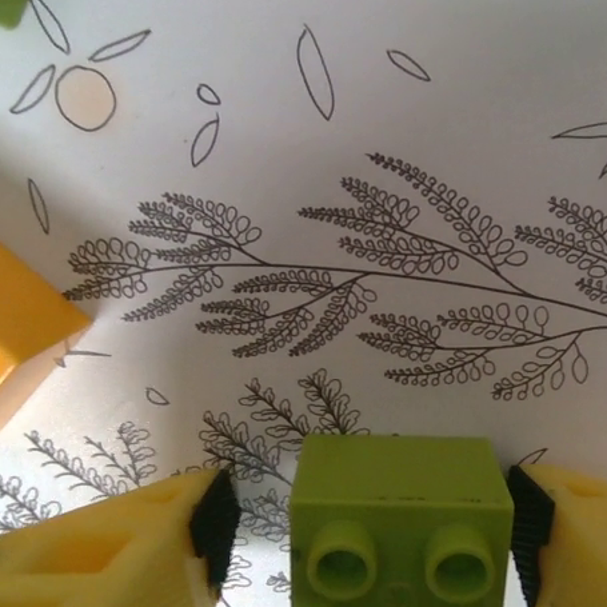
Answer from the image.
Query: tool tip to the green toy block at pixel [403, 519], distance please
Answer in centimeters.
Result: 2.1 cm.
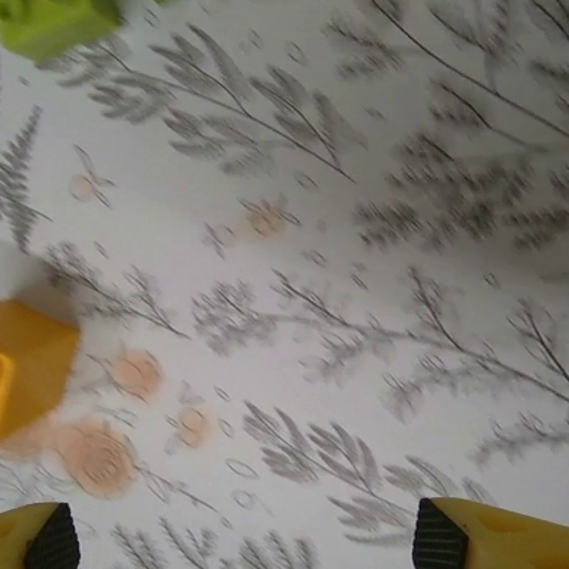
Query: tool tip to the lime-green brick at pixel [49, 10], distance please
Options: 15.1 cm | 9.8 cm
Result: 15.1 cm
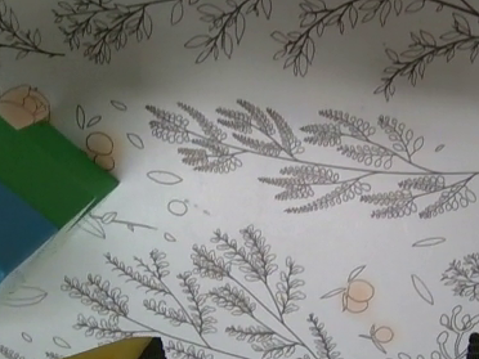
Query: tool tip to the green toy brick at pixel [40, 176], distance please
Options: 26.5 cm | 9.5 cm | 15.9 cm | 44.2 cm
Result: 9.5 cm
